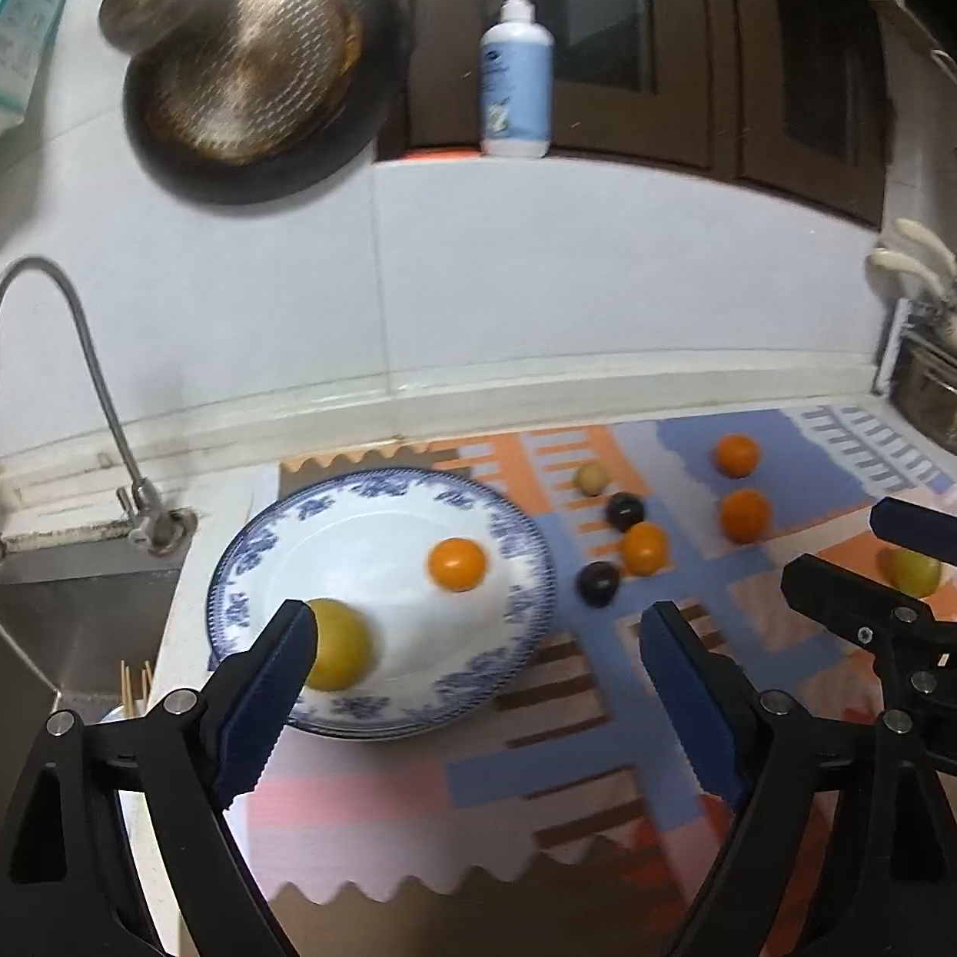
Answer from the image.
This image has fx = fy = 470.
- gripper opening for the orange fruit seen at [457, 563]: 4 centimeters
- the soap bottle depth value: 28 centimeters
- Distance (the yellow-green fruit seen at [340, 646], the orange fruit seen at [457, 563]): 9 centimeters
- direct distance the soap bottle seen at [516, 74]–the blue-and-white plate seen at [269, 549]: 42 centimeters
